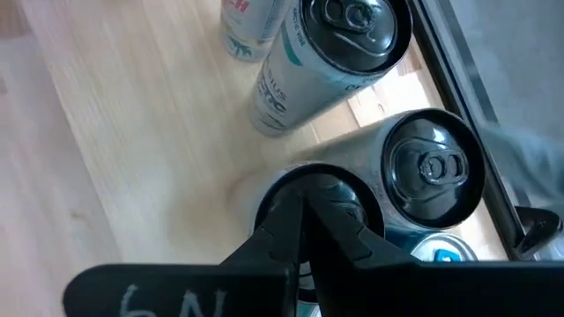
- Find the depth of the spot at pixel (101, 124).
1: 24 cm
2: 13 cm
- 1
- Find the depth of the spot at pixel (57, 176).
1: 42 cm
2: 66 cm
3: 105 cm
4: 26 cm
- 4
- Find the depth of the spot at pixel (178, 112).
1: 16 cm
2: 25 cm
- 2
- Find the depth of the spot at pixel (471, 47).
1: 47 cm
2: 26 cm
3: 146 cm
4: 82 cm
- 3
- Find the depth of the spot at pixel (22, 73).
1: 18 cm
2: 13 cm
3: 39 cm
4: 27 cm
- 4
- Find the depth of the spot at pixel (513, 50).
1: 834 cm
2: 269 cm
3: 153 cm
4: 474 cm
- 3
